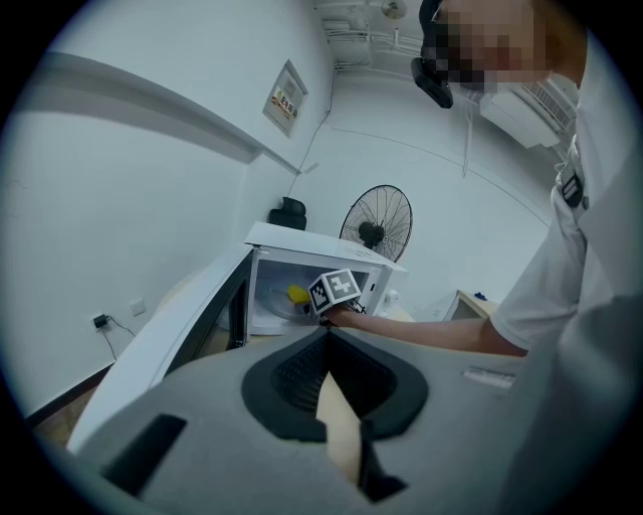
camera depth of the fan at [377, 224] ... 113.7 centimeters
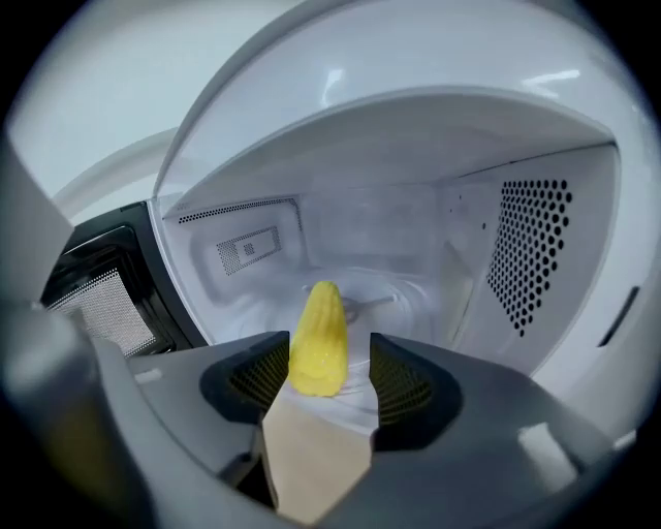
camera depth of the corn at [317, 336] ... 11.8 centimeters
